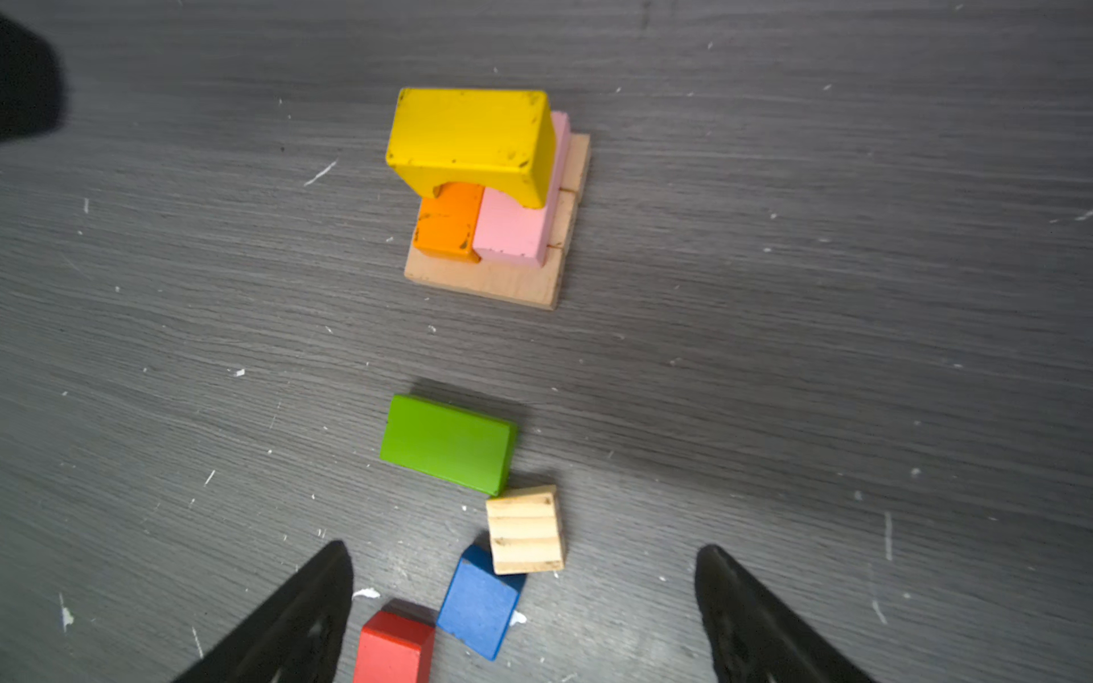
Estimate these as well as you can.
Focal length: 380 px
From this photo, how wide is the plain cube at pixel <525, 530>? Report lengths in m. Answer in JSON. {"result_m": 0.031}
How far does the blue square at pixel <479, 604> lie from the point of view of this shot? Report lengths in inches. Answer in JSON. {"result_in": 6.4}
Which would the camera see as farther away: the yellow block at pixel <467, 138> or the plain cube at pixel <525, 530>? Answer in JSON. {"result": "plain cube"}
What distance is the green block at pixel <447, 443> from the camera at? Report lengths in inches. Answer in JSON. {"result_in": 6.8}
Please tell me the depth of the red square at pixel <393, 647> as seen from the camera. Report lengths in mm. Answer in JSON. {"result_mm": 169}
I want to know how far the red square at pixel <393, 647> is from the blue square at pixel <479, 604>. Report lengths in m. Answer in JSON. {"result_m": 0.045}
